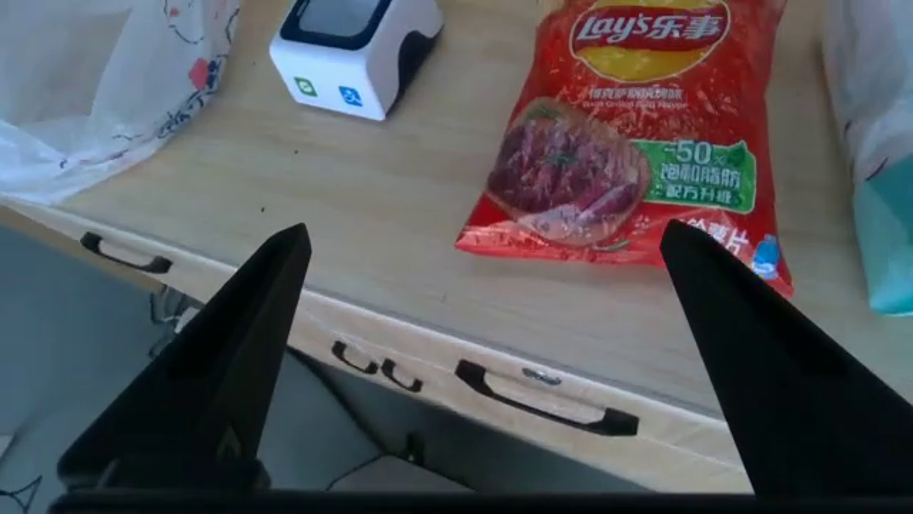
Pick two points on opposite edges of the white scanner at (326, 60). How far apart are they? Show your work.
Real size ~ 12.1 cm
Endpoints: (271, 60), (424, 60)
Size in the image = 424 - 271 = 153 px
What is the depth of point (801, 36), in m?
0.329
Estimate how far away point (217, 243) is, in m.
0.370
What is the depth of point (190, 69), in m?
0.407
